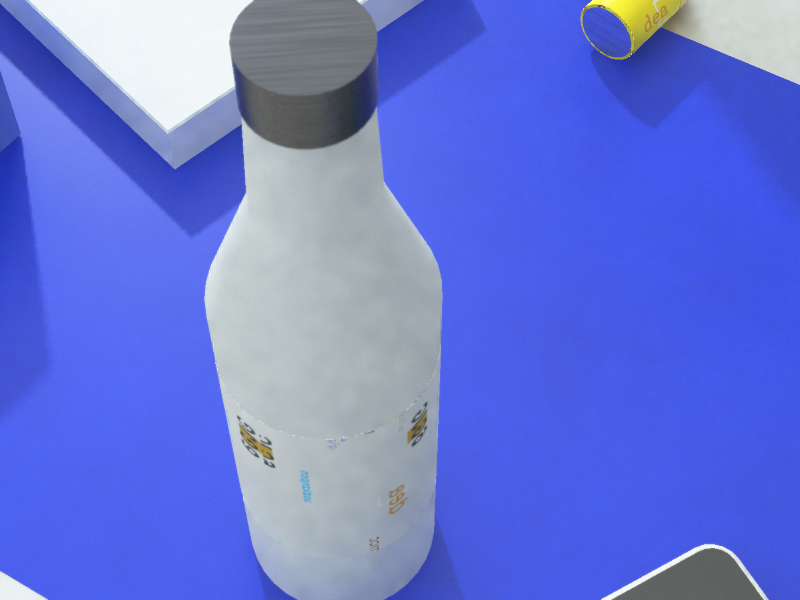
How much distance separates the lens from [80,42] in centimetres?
59.3

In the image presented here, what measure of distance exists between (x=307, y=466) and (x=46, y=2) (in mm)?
275

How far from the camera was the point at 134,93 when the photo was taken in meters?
0.579

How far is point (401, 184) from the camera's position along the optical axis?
0.585 metres

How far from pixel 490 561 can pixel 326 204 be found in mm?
200

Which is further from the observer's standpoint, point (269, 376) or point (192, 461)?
point (192, 461)

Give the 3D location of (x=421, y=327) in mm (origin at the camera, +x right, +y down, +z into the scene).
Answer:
(5, 7, 382)

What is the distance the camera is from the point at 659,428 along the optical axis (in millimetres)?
528

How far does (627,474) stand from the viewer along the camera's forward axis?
0.519 meters

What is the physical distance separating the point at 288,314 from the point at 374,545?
11.7 centimetres

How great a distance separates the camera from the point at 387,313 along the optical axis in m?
0.370

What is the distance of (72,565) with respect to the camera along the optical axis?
0.502m

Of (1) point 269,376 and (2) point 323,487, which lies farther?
(2) point 323,487

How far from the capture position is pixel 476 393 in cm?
53.6

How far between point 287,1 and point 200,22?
11.26 inches

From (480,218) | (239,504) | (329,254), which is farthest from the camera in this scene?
(480,218)

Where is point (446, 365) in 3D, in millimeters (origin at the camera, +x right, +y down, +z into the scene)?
(16, 23, 542)

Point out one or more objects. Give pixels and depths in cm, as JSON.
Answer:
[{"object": "bottle", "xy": [325, 315], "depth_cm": 36.3}]
